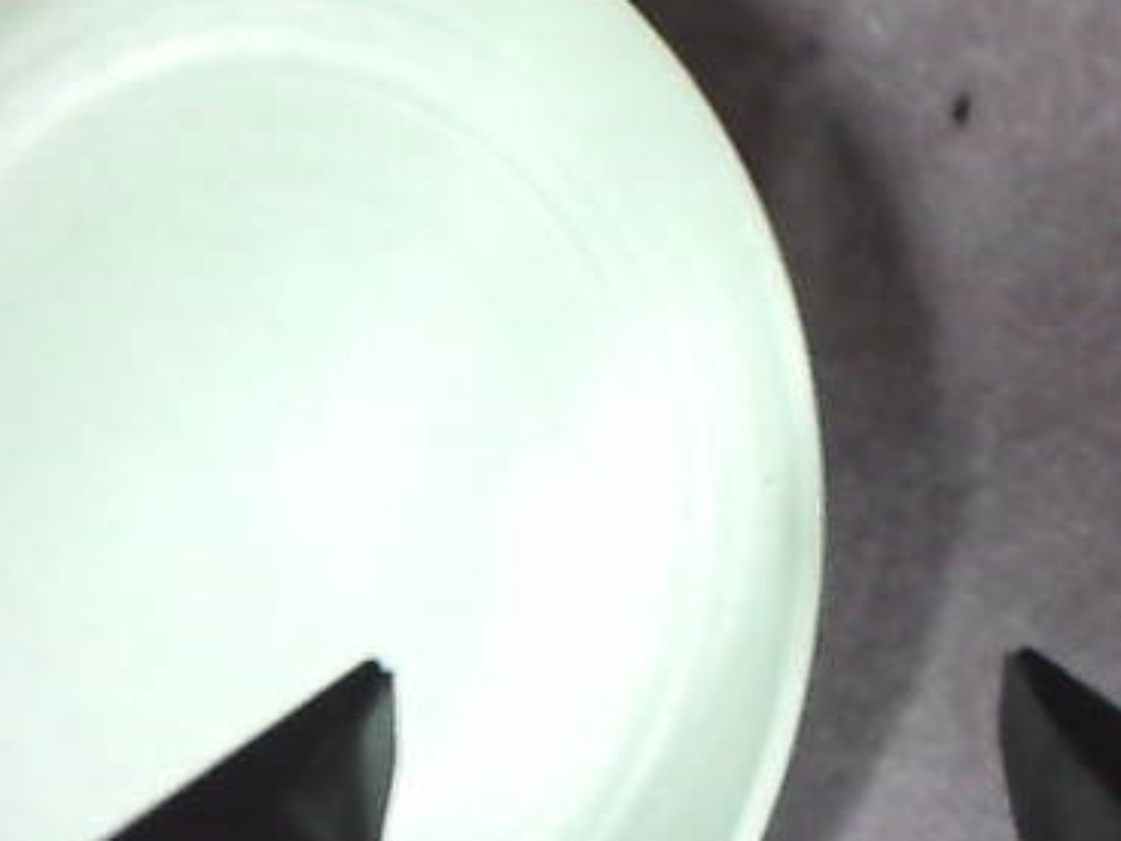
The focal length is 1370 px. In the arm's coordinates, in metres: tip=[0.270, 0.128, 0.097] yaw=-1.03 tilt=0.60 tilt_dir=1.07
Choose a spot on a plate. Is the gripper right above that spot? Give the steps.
Plate: pixel (245, 284)
Going straight down, the gripper lands at: (820, 666)
Gap right in the picture: about -0.096 m
Gap up in the picture: about 0.054 m
Picture right, in the arm's axes = (cos(yaw), sin(yaw)) = (cos(-1.03), sin(-1.03)) = (0.515, -0.857)
Picture up, in the arm's axes = (-sin(yaw), cos(yaw)) = (0.857, 0.515)
Move = gap right * picture right + gap up * picture up = -0.096 * (0.515, -0.857) + 0.054 * (0.857, 0.515) = (-0.003, 0.110) m
Goal = tip + move = (0.270, 0.128) + (-0.003, 0.110) = (0.267, 0.238) m
Distance to move = sqrt((-0.003)^2 + 0.110^2) = 0.110 m
Lined up (within 0.02 m)? 0.110 >= 0.02, so no
